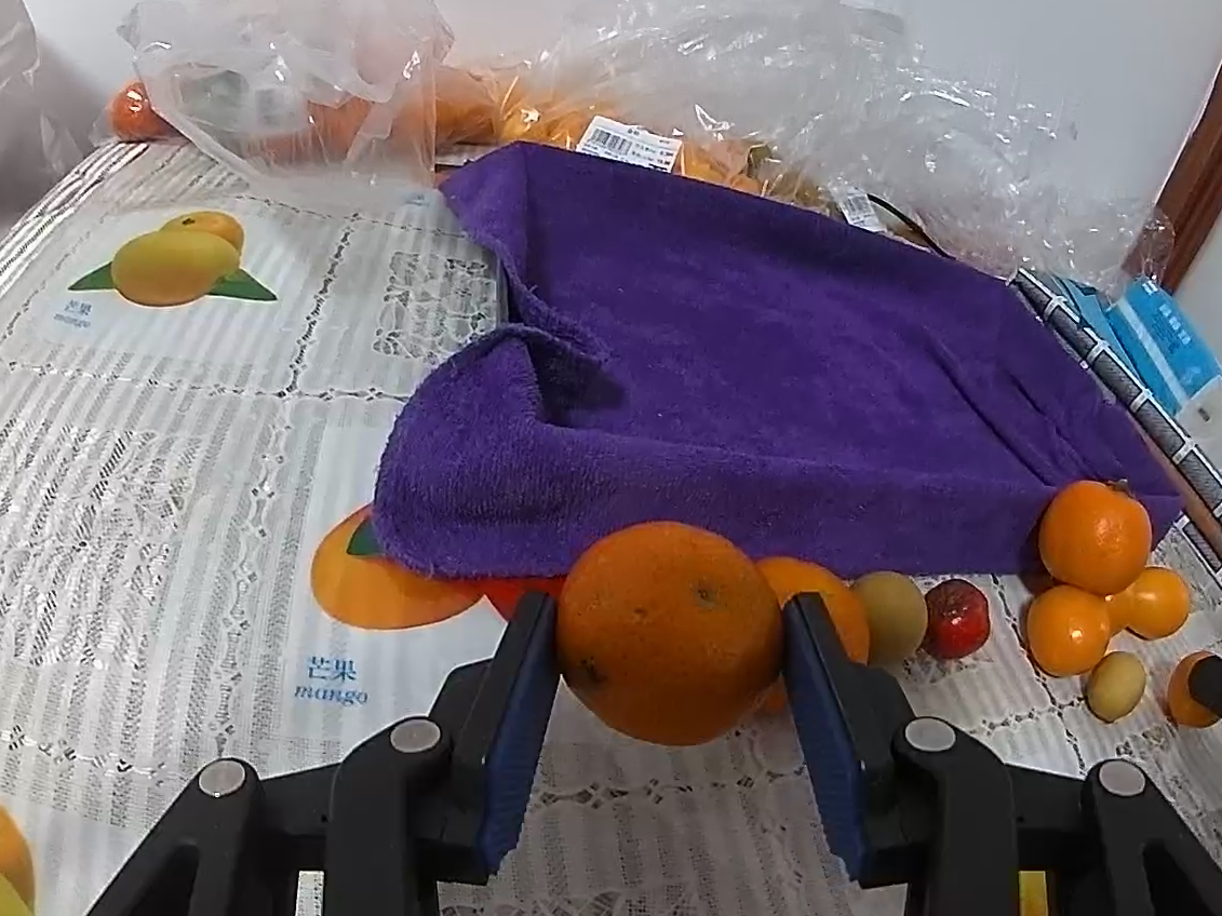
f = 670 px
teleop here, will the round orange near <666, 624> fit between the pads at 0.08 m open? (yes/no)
yes
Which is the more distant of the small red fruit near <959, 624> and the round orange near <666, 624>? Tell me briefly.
Looks like the small red fruit.
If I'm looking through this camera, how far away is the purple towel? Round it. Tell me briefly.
It's 0.27 m away.
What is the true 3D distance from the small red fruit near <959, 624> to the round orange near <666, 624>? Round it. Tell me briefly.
0.12 m
